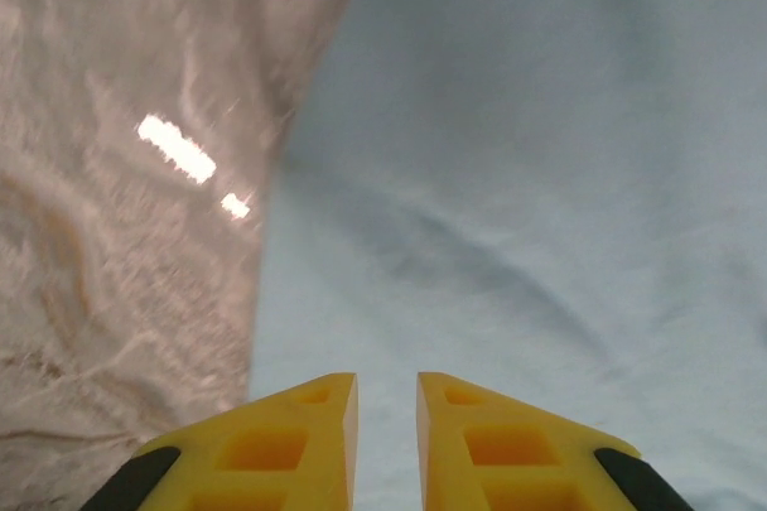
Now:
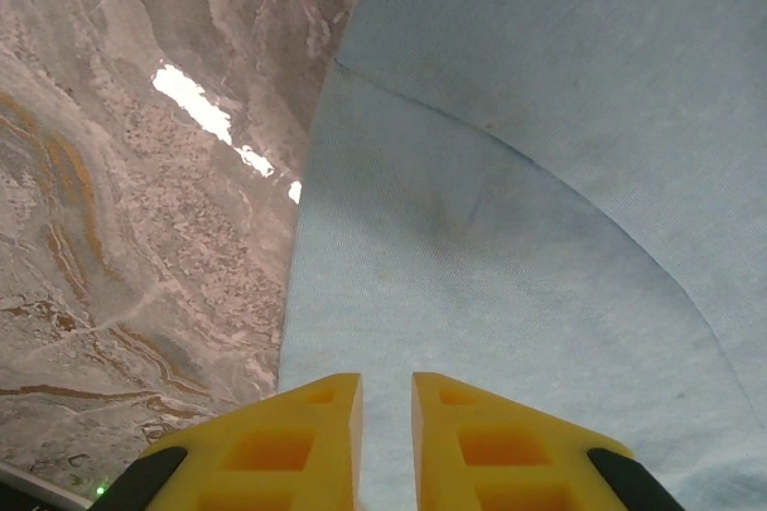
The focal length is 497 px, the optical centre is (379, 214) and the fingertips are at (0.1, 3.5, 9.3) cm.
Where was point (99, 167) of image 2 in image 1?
[87, 237]
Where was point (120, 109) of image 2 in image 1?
[107, 189]
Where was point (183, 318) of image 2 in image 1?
[159, 365]
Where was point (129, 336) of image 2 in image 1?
[110, 382]
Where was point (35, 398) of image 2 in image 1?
[22, 442]
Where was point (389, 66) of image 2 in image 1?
[328, 153]
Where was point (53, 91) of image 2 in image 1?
[50, 177]
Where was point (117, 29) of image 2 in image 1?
[108, 127]
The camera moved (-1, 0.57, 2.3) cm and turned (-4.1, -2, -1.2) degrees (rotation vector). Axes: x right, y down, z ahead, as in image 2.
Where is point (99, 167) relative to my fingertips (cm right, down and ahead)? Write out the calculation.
Match in image 1: (87, 237)
Lens distortion: small
With the camera's turn undone = (87, 237) rotated by (4.1, 2, 1.2) degrees = (110, 195)
Parallax in y = 195 - 167 = 28 px
Pixels from centre = 195 - 214 = -19 px
Depth = (focal length * move down - pixels from centre * move ahead) / parallax = (497 * 0.57 - (-19) * 2.3) / 28 = (283.29 - (-43.7)) / 28 = 326.99 / 28 = 11.7 cm
Right of the camera = (x - centre x) * depth / focal length = (99 - 379) * 11.7 / 497 = -6.6 cm
Down from the camera = (y - centre y) * depth / focal length = (167 - 214) * 11.7 / 497 = -1.1 cm
Offset = (right, down, depth) - fingertips = (-6.6, -1.1, 11.7) - (0.1, 3.5, 9.3) = (-6.7, -4.6, 2.4) cm
Would closing now pinch that exact spot? no
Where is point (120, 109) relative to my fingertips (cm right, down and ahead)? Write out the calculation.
Match in image 1: (107, 189)
Lens distortion: small
With the camera's turn undone = (107, 189) rotated by (4.1, 2, 1.2) degrees = (128, 148)
Parallax in y = 148 - 109 = 39 px
Pixels from centre = 148 - 214 = -66 px
Depth = (focal length * move down - pixels from centre * move ahead) / parallax = (497 * 0.57 - (-66) * 2.3) / 39 = (283.29 - (-151.8)) / 39 = 435.09 / 39 = 11.2 cm
Right of the camera = (x - centre x) * depth / focal length = (120 - 379) * 11.2 / 497 = -5.8 cm
Down from the camera = (y - centre y) * depth / focal length = (109 - 214) * 11.2 / 497 = -2.4 cm
Offset = (right, down, depth) - fingertips = (-5.8, -2.4, 11.2) - (0.1, 3.5, 9.3) = (-5.9, -5.9, 1.9) cm
Would closing now pinch that exact spot? no
